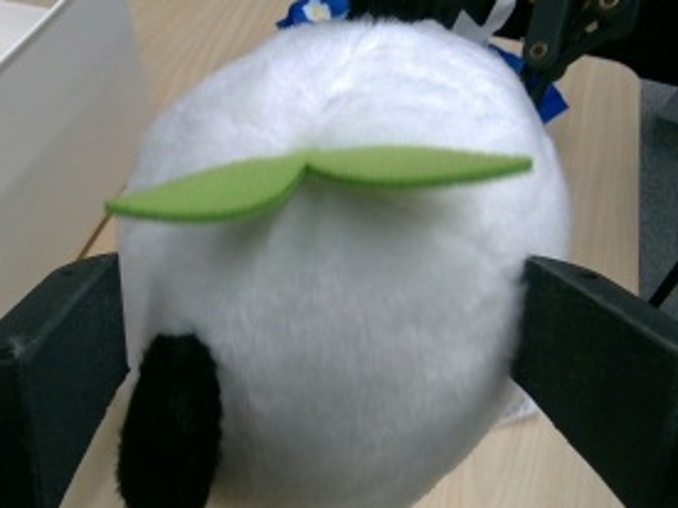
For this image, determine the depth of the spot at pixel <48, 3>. Somewhere near 48.7 centimetres.
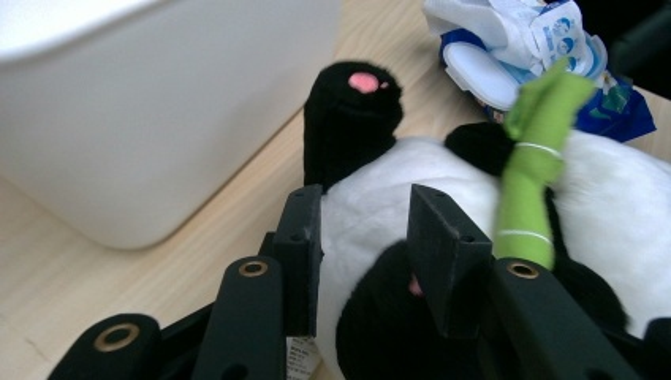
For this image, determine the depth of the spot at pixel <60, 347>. Somewhere near 18.9 centimetres.
